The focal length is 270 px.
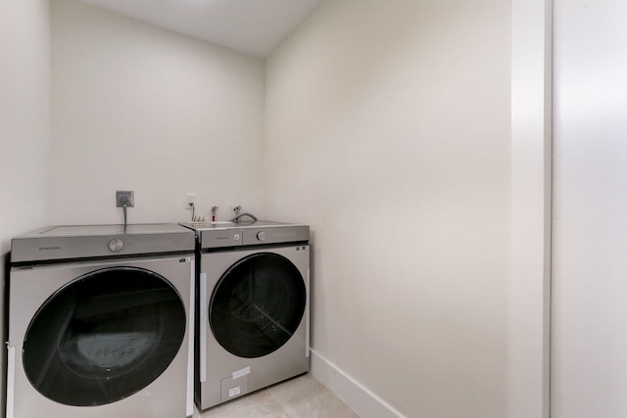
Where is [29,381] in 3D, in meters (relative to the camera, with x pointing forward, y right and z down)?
(1.06, -1.10, 0.67)

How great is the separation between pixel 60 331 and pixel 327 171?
145 centimetres

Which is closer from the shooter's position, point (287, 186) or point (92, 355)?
point (92, 355)

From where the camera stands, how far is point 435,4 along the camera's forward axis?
1107 millimetres

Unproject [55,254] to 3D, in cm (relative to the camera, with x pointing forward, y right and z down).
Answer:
(110, -104, 18)

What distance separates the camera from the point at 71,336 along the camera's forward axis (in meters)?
1.14

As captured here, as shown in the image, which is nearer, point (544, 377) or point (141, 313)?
point (544, 377)

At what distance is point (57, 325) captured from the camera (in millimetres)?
1111

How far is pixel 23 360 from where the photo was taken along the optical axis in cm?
105

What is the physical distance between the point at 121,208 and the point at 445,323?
6.69 feet

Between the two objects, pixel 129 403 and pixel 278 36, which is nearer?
pixel 129 403

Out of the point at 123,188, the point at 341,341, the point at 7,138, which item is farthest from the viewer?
the point at 123,188

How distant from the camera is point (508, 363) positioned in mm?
891

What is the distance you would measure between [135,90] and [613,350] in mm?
2649

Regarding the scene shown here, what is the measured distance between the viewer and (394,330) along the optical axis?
1275 millimetres

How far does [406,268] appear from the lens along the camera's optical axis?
1.22 metres

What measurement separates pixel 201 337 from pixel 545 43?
182cm

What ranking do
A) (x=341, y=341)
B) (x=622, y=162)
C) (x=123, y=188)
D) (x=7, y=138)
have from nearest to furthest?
(x=622, y=162), (x=7, y=138), (x=341, y=341), (x=123, y=188)

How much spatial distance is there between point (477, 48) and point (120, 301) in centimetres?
177

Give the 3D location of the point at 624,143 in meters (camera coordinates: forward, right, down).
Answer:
(0.71, 0.81, -0.17)

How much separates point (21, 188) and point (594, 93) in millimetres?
2151

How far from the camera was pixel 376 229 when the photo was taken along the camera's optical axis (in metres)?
1.37

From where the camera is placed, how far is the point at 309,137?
1862 millimetres
